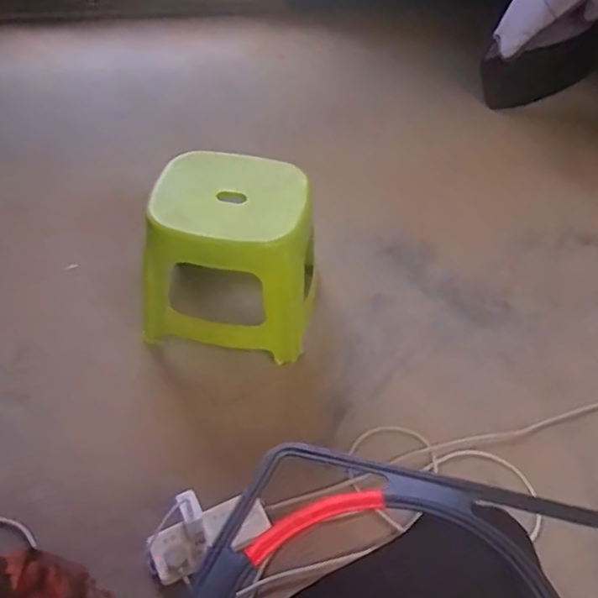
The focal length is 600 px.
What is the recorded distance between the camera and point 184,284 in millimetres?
1186

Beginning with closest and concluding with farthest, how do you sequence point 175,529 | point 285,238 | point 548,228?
point 175,529, point 285,238, point 548,228

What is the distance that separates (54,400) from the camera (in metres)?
1.23

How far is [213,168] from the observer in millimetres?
1266

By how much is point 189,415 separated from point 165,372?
0.397 feet

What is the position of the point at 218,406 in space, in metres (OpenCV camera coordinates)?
(-0.162, 0.217, 1.205)

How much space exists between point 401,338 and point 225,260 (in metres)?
0.49

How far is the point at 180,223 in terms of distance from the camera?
120.3 cm

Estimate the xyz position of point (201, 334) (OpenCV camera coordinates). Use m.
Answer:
(-0.205, 0.075, 1.265)

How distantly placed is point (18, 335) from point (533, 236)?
4.391 feet

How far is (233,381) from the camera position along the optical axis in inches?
48.54

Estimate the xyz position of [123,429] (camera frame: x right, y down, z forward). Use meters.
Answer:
(-0.351, 0.262, 1.200)

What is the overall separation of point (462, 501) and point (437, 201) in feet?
5.68

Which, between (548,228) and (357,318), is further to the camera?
(548,228)

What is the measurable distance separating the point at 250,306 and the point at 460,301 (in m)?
0.63

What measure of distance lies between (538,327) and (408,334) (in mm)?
298

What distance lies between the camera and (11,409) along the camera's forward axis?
119.6 centimetres

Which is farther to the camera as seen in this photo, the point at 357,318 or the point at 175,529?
the point at 357,318

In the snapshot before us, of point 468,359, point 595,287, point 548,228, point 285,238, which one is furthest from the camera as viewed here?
point 548,228

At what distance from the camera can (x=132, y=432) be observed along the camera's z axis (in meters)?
1.20

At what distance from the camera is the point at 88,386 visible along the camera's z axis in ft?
4.13

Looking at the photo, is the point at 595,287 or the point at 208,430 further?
the point at 595,287

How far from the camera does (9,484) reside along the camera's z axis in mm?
1100
